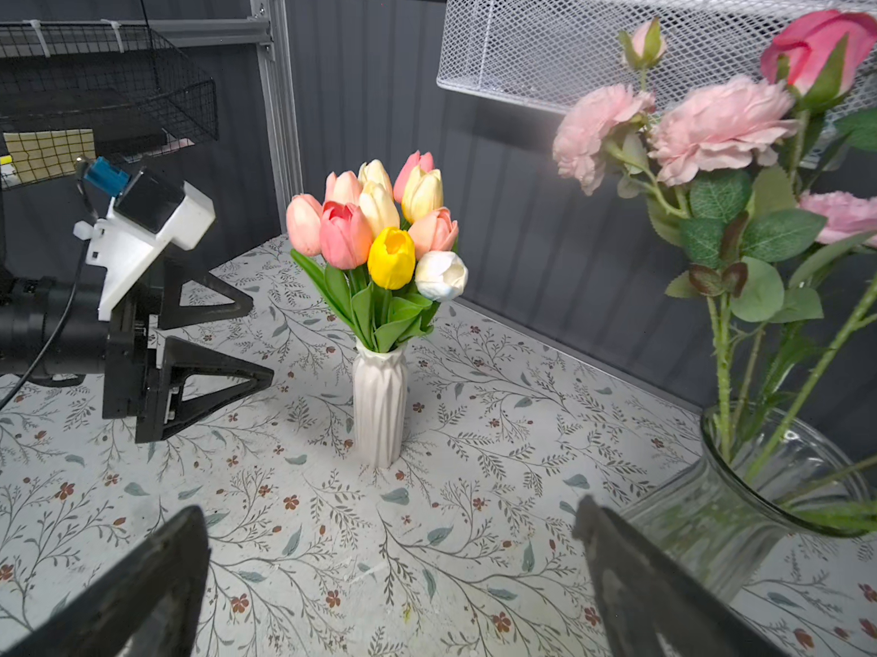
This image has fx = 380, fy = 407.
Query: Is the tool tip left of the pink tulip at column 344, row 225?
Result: No.
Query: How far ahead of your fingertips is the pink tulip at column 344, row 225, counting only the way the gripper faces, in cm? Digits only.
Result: 18.2
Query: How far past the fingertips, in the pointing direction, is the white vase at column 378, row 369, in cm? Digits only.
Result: 25.0
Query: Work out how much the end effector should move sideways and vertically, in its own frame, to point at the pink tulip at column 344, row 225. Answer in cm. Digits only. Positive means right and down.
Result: (-3.9, -2.4)
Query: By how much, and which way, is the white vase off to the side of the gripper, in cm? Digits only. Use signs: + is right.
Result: -2.5
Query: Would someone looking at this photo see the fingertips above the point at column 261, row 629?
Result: Yes.
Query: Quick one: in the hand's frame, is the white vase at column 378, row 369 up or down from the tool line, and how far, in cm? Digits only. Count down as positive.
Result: 12.6
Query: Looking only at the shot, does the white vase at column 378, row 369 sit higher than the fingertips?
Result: Yes.
